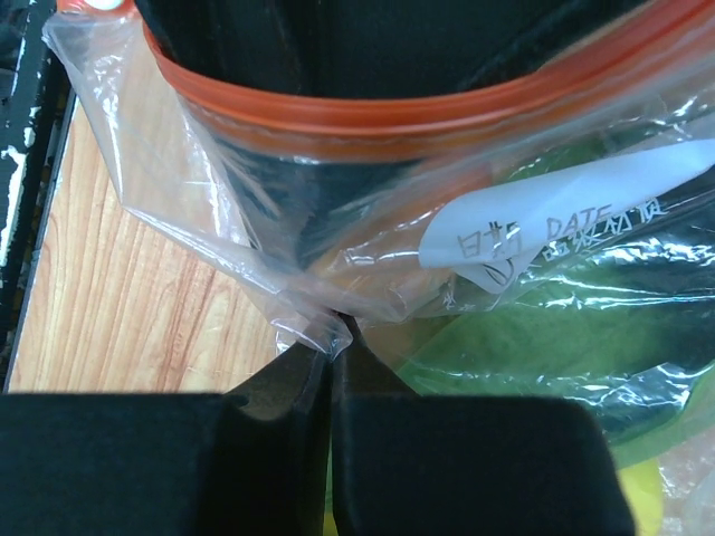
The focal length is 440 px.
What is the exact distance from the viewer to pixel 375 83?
0.065 meters

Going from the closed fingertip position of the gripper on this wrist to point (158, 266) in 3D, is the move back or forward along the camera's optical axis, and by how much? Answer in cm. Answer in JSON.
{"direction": "forward", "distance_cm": 2.7}

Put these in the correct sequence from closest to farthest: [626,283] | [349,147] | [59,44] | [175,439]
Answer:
[175,439]
[349,147]
[59,44]
[626,283]

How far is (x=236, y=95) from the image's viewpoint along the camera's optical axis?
75 mm

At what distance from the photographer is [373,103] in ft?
0.219

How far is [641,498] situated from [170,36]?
0.249 meters

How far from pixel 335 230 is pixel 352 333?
3.9cm

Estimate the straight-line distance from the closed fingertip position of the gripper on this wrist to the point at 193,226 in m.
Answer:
0.066

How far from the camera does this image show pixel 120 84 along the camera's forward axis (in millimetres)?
154

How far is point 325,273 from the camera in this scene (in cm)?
10.5

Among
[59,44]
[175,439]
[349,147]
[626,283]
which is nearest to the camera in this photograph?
[175,439]

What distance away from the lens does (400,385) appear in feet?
0.280

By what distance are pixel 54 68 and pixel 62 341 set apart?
4.26 inches

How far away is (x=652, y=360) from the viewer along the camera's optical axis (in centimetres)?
17.8

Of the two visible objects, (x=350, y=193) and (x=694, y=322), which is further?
(x=694, y=322)

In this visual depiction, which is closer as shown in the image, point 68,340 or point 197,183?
point 197,183

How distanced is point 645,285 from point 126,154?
0.680 ft

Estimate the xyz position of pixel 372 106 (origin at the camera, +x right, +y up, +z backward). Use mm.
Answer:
(3, 25, -67)

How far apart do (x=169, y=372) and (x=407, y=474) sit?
17.9 centimetres

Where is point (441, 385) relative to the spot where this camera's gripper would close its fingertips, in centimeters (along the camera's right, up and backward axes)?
(4.2, -2.9, -2.6)

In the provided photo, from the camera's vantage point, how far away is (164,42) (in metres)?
0.071

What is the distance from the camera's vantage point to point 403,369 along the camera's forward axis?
17.4 centimetres

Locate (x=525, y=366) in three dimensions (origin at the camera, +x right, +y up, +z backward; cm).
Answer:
(6.9, -4.1, -17.4)

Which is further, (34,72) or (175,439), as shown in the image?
(34,72)

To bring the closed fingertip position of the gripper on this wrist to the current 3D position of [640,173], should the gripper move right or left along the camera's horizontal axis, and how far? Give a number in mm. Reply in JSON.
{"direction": "right", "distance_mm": 86}

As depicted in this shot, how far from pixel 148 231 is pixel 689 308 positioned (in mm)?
222

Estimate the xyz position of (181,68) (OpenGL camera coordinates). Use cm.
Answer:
(-3.0, 3.4, -7.4)
